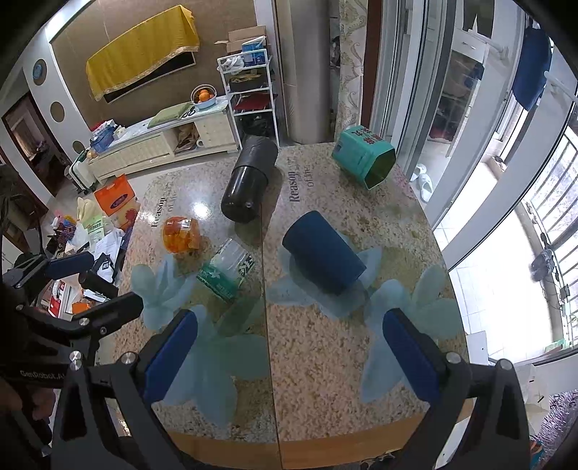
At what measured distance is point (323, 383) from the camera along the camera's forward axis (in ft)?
0.88

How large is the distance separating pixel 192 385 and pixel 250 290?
0.618 ft

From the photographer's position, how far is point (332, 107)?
4.884 ft

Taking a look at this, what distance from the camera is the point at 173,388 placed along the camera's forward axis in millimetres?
269

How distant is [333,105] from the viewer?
1.49m

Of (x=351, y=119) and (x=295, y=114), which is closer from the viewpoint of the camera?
(x=351, y=119)

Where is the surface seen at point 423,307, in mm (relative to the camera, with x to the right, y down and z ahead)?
(216, 98, 305)

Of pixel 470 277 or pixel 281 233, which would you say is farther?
pixel 470 277

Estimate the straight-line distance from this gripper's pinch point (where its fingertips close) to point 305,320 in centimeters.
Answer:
20.2

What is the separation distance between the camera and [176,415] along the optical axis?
245 mm

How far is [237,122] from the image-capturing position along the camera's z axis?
1511mm

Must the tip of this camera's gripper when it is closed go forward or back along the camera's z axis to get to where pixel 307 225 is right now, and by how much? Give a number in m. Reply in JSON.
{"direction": "forward", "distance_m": 0.179}

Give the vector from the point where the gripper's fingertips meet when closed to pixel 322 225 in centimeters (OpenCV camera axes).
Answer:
(4.3, -6.7, 18.4)

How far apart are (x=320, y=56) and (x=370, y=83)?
377 millimetres

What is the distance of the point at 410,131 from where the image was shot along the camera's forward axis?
0.92 meters

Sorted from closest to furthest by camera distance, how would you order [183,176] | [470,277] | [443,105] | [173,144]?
[183,176], [470,277], [443,105], [173,144]

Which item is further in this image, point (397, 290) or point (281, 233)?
point (281, 233)

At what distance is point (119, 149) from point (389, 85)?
2301mm

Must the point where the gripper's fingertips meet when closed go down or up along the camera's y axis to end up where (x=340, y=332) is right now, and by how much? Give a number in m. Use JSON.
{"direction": "down", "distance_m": 0.089}

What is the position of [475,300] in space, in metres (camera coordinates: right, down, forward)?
(1.127, 0.328, 0.979)

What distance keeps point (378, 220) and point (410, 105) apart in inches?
35.60

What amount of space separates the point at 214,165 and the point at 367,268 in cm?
43.1

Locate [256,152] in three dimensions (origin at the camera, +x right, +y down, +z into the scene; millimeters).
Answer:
(-67, -181, 397)

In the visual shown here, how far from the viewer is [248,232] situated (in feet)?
1.31

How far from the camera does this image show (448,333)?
0.28 m

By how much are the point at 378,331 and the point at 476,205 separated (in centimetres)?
76.2

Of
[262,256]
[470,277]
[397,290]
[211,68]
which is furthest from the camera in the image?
[211,68]
